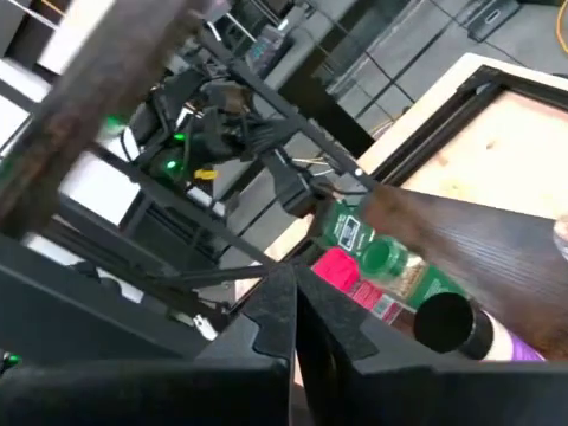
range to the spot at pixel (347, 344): 6.3 cm
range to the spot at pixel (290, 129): 51.5 cm
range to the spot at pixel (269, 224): 281.7 cm
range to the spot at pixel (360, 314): 7.5 cm
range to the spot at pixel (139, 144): 49.5 cm
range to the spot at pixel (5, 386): 3.3 cm
